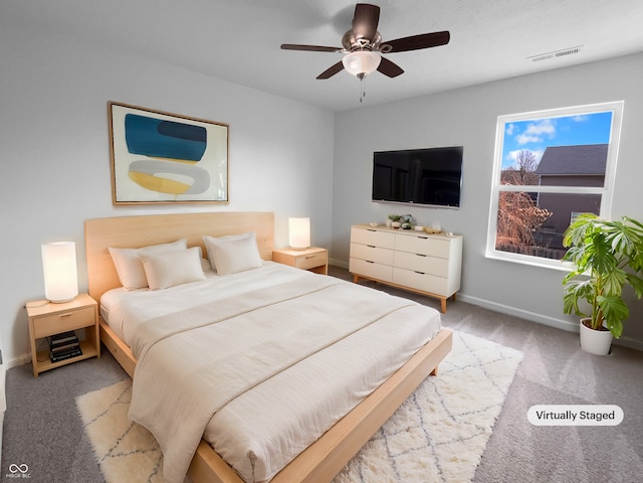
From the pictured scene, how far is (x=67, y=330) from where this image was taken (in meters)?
2.48

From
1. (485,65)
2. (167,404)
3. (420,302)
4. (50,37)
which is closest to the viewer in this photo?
(167,404)

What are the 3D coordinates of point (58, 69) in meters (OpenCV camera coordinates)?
(-2.09, -1.36, 2.57)

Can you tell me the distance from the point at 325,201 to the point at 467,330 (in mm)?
2868

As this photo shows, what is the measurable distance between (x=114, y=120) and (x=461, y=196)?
3.76 meters

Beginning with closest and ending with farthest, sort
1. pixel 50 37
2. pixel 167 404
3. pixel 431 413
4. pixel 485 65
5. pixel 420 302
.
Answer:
pixel 167 404
pixel 431 413
pixel 50 37
pixel 485 65
pixel 420 302

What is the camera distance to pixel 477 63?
305 cm

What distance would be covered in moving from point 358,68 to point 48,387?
3067 millimetres

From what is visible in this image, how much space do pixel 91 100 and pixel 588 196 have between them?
4.70 metres

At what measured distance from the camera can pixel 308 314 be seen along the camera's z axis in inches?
90.2

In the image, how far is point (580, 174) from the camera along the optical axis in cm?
323

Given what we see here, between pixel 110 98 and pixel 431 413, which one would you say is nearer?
pixel 431 413

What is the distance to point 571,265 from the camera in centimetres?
330

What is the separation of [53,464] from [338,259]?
425 centimetres

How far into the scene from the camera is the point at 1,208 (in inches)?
94.4

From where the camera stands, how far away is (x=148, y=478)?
5.18ft

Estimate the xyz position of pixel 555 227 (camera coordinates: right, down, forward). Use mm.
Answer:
(2507, -146, 3461)

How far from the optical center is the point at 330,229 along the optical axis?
17.8 feet

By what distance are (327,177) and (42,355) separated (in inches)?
158

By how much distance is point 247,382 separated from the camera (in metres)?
1.53

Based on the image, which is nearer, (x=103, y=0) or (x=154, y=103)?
(x=103, y=0)

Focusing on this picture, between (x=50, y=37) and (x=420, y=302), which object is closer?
(x=50, y=37)

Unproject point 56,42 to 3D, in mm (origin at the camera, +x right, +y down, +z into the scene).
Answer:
(-2086, -1563, 2541)
